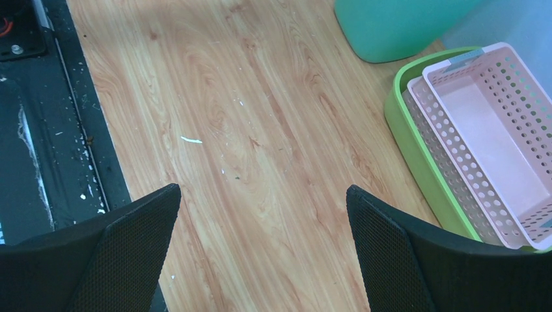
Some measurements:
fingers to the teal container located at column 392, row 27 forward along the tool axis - 388 mm
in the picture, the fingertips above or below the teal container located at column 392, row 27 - below
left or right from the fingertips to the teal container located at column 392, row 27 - right
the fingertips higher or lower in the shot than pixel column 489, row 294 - higher
